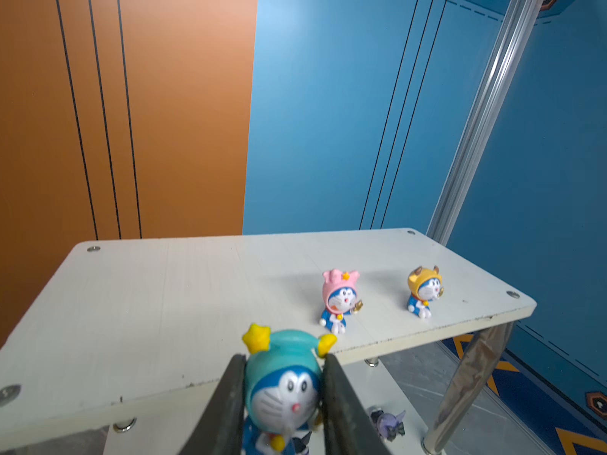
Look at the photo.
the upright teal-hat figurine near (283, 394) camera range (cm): 7.2
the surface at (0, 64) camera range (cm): 31.1
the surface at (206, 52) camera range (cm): 40.1
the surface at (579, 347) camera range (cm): 56.0
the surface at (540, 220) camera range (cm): 60.9
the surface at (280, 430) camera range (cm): 7.1
